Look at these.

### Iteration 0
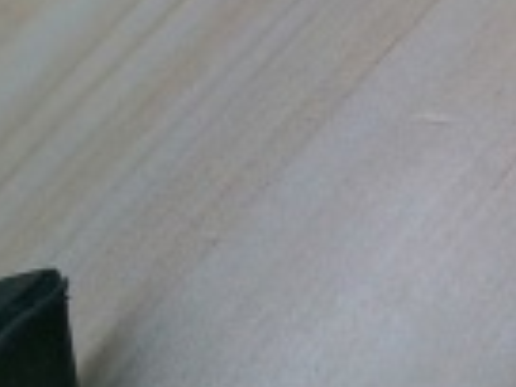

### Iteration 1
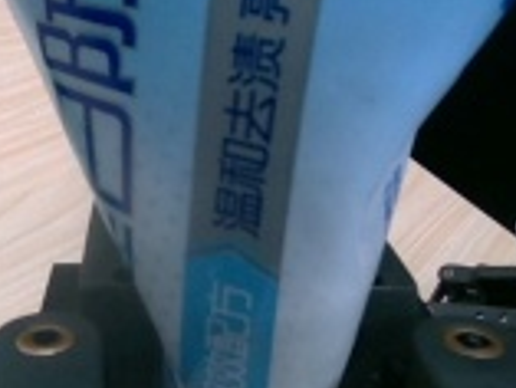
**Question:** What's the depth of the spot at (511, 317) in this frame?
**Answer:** The spot at (511, 317) sits about 13.0 inches away.

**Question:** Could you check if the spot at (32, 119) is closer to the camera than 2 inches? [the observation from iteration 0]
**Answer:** no

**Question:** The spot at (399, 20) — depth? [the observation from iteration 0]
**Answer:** Estimated at 4.9 inches.

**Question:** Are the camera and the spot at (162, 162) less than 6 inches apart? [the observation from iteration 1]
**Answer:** yes

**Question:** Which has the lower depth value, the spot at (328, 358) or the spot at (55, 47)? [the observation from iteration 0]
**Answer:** The spot at (328, 358).

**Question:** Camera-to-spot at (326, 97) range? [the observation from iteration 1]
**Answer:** It's roughly 2.3 inches from the lens.

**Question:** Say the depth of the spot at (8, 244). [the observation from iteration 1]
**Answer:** Approximately 12.9 inches.

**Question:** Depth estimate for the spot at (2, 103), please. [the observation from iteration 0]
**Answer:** It's about 5.0 inches away.

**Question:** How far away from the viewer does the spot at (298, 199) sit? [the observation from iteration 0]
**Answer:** Roughly 4.4 inches from the viewpoint.

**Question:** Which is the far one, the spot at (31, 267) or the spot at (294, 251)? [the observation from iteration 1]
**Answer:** Farther: the spot at (31, 267)

